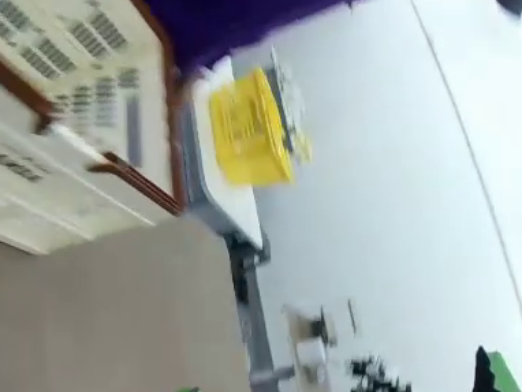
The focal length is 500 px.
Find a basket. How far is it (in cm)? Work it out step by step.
Pixel: (246, 116)
Endpoints: (236, 82), (260, 184)
Span in pixels = √((260 − 236)² + (184 − 82)²) = 105 px
Actual span ≈ 34.6 cm
Distance = focal length × actual span / span in pixels = 500 × 34.6 / 105 = 164.8 cm
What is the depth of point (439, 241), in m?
4.181
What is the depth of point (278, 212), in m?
4.647
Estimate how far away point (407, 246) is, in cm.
424.5
